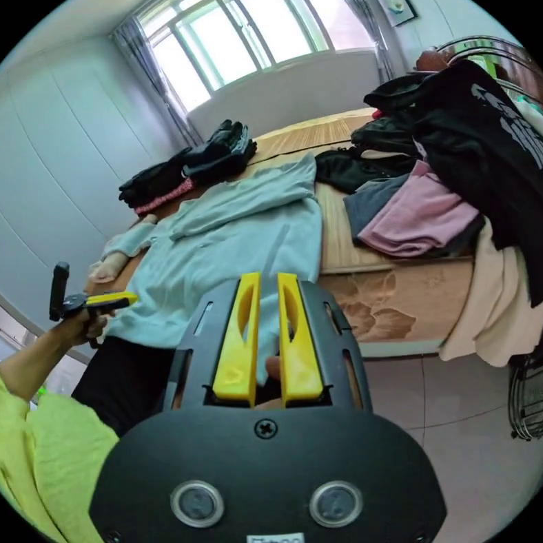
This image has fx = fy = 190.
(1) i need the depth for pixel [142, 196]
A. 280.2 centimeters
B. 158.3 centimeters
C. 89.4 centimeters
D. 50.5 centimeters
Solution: C.
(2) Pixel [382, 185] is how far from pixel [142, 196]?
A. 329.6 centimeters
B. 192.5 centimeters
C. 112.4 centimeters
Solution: C.
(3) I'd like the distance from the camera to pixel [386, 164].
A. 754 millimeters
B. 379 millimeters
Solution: B.
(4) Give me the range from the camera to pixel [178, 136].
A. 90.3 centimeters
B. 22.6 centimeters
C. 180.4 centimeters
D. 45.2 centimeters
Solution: C.
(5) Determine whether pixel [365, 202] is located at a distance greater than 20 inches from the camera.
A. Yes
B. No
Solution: B.
